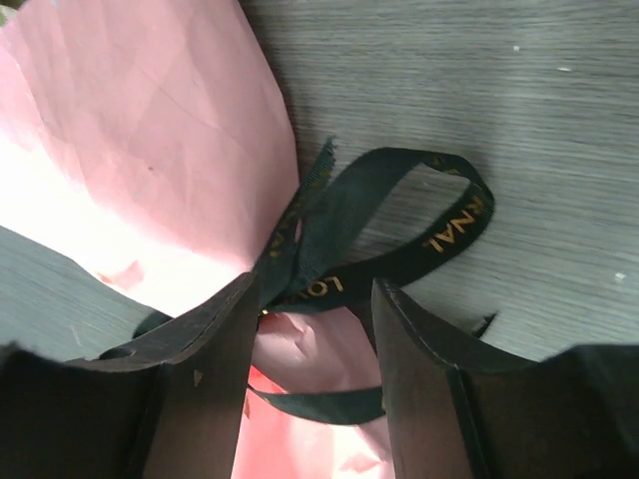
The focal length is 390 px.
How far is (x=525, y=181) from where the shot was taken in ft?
0.574

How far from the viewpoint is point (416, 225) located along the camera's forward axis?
202 mm

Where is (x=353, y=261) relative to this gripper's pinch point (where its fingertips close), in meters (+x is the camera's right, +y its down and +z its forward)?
(0.021, -0.005, 0.073)

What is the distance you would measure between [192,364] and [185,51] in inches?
5.38

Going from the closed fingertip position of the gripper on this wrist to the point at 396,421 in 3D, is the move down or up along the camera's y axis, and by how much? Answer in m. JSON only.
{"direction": "down", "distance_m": 0.029}

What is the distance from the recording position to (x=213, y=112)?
16.6 centimetres

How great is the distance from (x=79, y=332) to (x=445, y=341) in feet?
1.352

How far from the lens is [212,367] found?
85 mm

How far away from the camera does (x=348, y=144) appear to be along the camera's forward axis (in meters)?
0.212

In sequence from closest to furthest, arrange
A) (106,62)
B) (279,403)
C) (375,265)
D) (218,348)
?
(218,348) < (106,62) < (279,403) < (375,265)

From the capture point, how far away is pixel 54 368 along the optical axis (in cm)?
4.0

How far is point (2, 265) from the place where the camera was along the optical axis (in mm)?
448

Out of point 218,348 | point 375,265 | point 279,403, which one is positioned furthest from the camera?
point 375,265

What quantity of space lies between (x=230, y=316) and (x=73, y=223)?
0.263ft

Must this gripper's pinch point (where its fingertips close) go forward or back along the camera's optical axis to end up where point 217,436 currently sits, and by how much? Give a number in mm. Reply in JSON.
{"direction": "back", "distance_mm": 59}

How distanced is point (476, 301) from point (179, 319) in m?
0.150

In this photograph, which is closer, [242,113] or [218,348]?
[218,348]

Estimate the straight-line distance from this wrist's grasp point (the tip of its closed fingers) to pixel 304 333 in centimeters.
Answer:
4.6

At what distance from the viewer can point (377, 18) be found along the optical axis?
0.633ft

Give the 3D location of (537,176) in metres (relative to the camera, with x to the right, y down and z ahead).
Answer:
(0.096, -0.028, 0.172)

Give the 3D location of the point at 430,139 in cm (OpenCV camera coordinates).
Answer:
(5.4, -4.9, 19.1)

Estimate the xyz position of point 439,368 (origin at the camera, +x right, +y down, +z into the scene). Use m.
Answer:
(0.020, 0.021, 0.064)

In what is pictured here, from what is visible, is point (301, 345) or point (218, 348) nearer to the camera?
point (218, 348)

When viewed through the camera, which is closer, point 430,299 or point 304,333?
point 304,333

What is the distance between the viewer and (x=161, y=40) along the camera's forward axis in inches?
6.02

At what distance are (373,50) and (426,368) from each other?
173 mm

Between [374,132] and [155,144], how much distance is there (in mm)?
109
